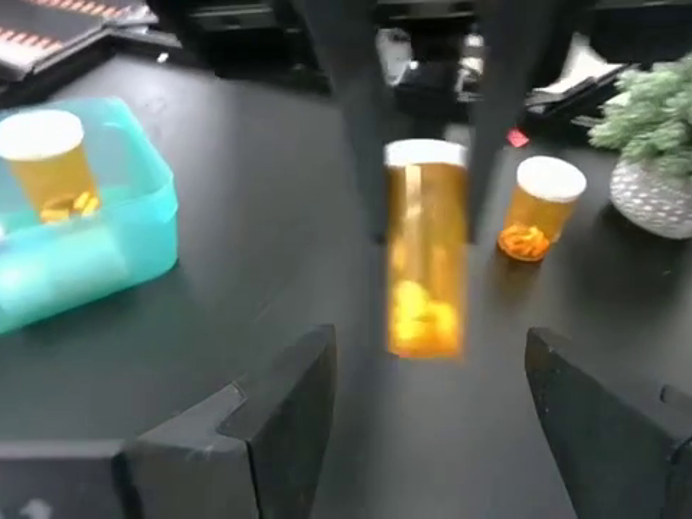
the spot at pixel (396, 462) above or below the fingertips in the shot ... Below
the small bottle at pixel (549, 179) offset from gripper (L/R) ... Right by 9.6 cm
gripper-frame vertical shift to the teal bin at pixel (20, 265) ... Down by 2.6 cm
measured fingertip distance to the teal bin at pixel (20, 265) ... 23.5 cm
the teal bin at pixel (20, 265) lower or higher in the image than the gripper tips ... Higher
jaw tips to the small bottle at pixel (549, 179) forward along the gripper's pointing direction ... 22.1 cm
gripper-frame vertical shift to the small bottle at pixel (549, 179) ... Up by 0.1 cm
